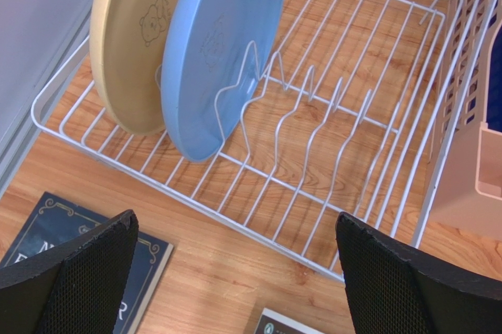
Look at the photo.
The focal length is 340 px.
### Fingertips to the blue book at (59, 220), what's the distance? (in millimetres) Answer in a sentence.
The Euclidean distance from the gripper fingertips to the blue book at (59, 220) is 254 millimetres.

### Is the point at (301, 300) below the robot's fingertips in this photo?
Yes.

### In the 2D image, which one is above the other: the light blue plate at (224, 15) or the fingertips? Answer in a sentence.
In the 2D image, the light blue plate at (224, 15) is above the fingertips.

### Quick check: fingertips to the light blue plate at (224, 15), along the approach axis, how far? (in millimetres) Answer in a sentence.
In the pointing direction, the distance still to close between the jaws and the light blue plate at (224, 15) is 186 millimetres.

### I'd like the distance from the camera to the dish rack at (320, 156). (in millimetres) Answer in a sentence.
The dish rack at (320, 156) sits 380 millimetres from the camera.

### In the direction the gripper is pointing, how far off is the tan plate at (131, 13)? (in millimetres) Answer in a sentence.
Moving straight along its axis, the tool tip reaches the level of the tan plate at (131, 13) after 169 millimetres.

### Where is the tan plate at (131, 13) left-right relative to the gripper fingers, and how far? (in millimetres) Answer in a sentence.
The off-center distance of the tan plate at (131, 13) from the gripper centerline is 79 millimetres to the left.

